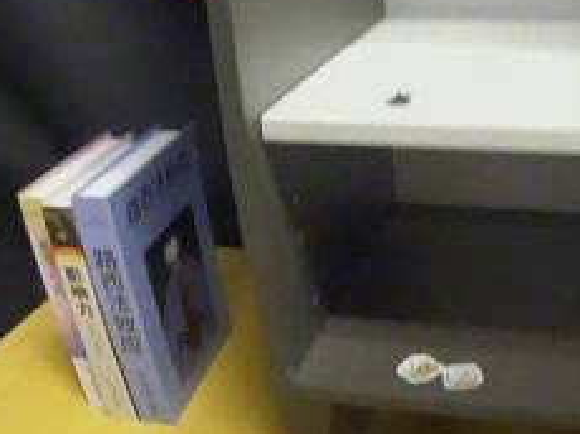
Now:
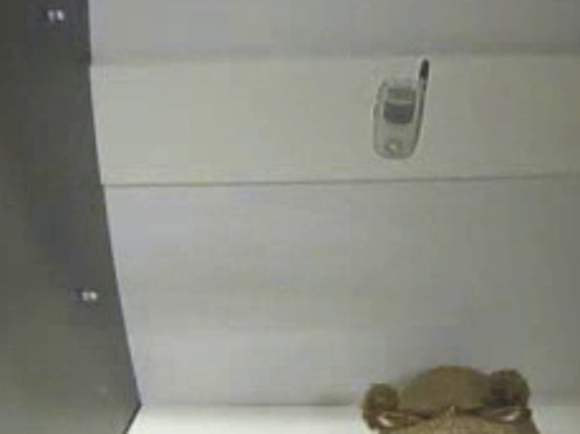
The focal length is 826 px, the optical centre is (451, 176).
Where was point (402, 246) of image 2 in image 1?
out of view
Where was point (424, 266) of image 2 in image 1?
out of view
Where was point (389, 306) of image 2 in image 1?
out of view
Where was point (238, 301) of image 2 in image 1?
out of view
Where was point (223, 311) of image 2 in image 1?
out of view
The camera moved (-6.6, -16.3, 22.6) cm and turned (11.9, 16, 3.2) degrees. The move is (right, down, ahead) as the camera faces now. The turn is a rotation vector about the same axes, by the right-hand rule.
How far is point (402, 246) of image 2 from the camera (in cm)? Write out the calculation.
Match in image 1: out of view, so can't triangulate
Estimated depth ≈ 44.3 cm
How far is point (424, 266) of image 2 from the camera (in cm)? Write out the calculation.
Match in image 1: out of view, so can't triangulate
Estimated depth ≈ 44.7 cm
